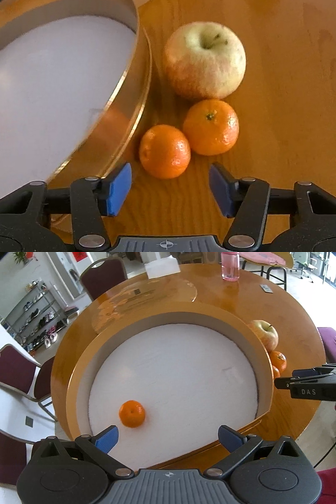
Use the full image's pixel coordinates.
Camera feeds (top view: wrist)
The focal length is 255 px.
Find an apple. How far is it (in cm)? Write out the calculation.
Position in the image: (205, 61)
Edges: (163, 61), (246, 59)
Span in the image = sqrt((246 - 163)^2 + (61 - 59)^2) = 83 px
Actual span: about 7.3 cm
Distance from the camera = focal length * actual span / span in the image = 255 * 7.3 / 83 = 22.4 cm
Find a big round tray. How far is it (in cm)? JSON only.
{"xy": [139, 86], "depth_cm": 20.5}
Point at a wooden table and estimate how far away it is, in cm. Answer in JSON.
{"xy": [299, 39], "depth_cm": 28.7}
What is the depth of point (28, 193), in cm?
7.8
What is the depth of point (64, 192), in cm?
8.9
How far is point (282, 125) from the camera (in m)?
0.226
